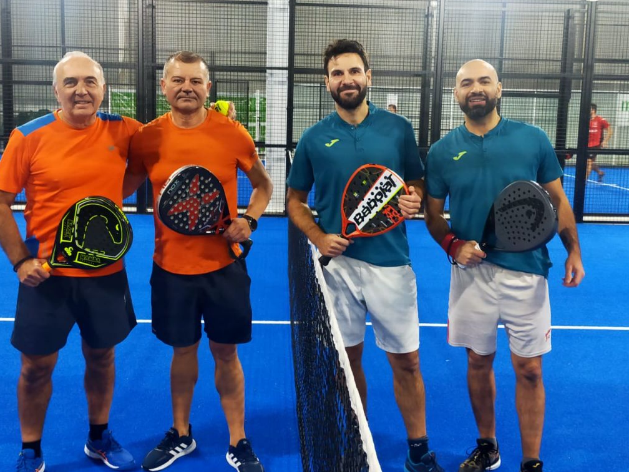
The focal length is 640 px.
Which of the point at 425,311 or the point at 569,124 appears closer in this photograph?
the point at 425,311

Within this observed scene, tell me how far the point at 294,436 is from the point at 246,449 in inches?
17.4

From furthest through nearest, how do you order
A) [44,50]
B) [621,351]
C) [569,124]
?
[44,50], [569,124], [621,351]

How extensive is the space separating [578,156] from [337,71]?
25.3 ft

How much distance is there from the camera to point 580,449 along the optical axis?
3.45 m

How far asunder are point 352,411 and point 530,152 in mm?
1709

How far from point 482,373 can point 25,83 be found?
31.1 feet

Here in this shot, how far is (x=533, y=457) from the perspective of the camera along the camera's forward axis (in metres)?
3.02

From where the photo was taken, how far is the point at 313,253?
3213mm

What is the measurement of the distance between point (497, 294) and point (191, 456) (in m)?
1.70

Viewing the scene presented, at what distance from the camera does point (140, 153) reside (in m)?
2.92

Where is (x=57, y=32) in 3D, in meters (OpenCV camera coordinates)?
(-7.47, -5.91, 18.21)

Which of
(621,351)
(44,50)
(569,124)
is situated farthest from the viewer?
(44,50)

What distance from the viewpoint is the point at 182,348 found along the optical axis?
122 inches

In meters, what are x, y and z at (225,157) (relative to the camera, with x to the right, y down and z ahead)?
(-0.41, -0.37, 2.95)

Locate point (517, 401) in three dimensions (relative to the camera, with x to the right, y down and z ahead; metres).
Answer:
(0.94, 0.76, 3.04)

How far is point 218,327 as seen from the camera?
3019 mm

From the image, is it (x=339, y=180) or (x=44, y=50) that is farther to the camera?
(x=44, y=50)

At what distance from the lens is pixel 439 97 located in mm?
9345

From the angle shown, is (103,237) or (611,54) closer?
(103,237)

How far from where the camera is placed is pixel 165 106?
12.5 metres

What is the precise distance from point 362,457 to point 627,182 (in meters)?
16.8

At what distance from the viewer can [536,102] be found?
51.3 feet
